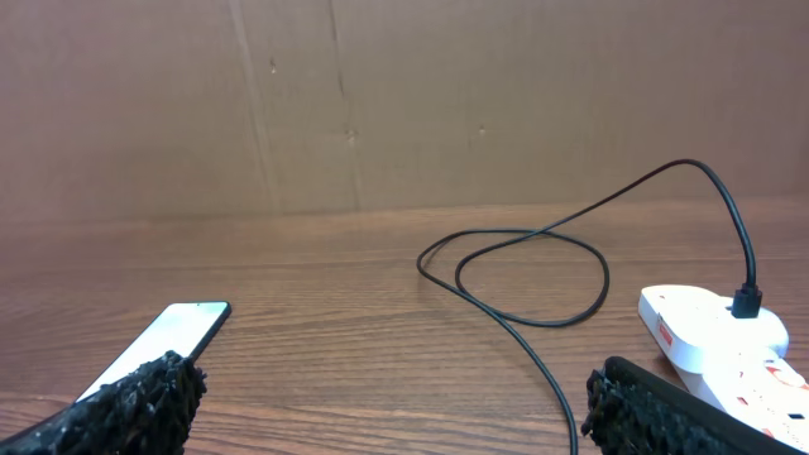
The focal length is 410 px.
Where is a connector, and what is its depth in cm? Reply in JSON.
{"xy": [748, 295], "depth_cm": 26.4}
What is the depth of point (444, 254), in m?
0.507
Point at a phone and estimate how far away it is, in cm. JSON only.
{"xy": [181, 330], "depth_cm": 40.7}
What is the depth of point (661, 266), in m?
0.437
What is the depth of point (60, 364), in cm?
39.2
